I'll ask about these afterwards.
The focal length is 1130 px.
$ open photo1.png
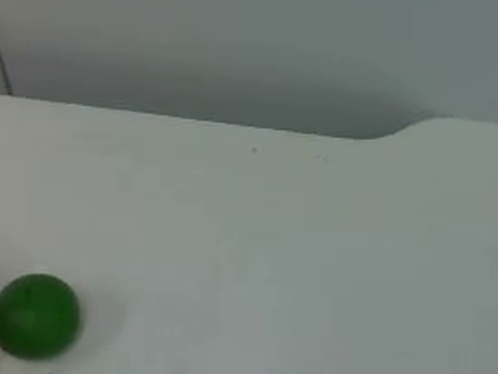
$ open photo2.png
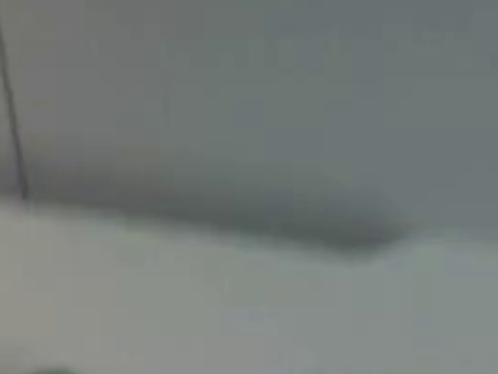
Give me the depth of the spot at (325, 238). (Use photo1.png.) Looks like 66.3 cm.
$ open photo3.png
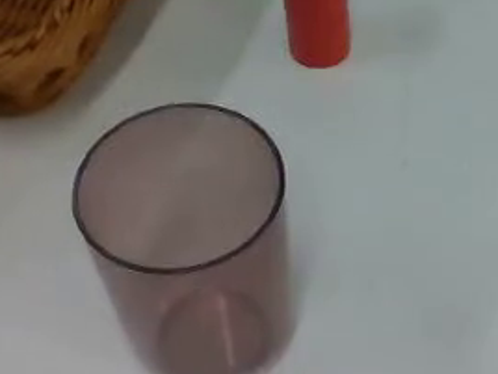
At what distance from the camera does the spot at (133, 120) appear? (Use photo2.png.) It's 78.0 cm away.
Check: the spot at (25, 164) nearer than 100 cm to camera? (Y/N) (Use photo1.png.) Y
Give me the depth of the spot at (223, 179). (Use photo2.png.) Depth: 79.8 cm.
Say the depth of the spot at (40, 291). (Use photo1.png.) Maybe 59.9 cm.
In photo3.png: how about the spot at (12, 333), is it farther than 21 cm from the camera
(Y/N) Y
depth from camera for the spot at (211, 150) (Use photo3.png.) The camera is 40.4 cm from the spot at (211, 150).
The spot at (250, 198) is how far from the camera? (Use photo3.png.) Around 40.6 cm.
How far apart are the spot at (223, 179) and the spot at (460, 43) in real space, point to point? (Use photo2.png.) Estimated: 20.6 cm.
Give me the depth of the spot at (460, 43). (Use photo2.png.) Estimated at 67.7 cm.
